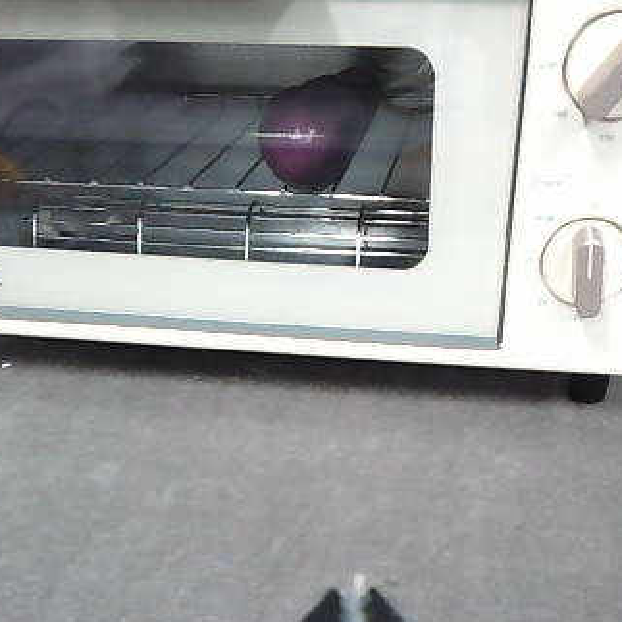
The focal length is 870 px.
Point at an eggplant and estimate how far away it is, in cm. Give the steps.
Location: (312, 128)
Edges: (270, 101), (358, 145)
Size in the image = √((358 − 270)² + (145 − 101)²) = 98 px
Actual size ≈ 3.9 cm
Distance = focal length × actual size ÷ size in the image = 870 × 3.9 ÷ 98 = 34.6 cm
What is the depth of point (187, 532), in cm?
33.2
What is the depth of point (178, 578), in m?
0.311
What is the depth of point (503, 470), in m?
0.367
